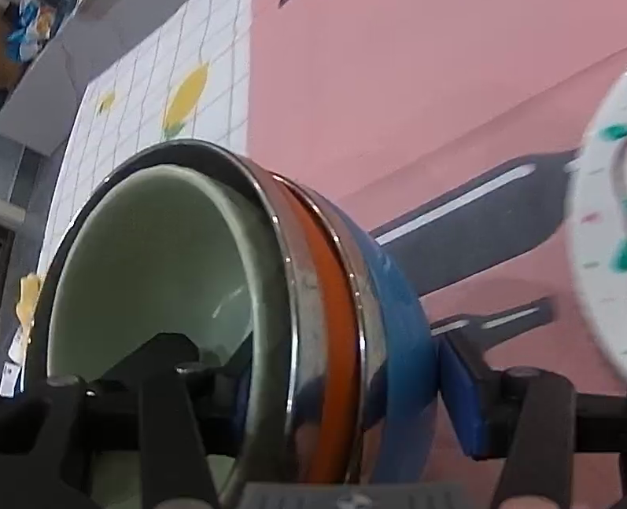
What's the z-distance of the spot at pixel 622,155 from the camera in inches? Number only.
7.1

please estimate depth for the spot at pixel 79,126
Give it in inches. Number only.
29.5

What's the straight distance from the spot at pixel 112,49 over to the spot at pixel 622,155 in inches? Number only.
75.7

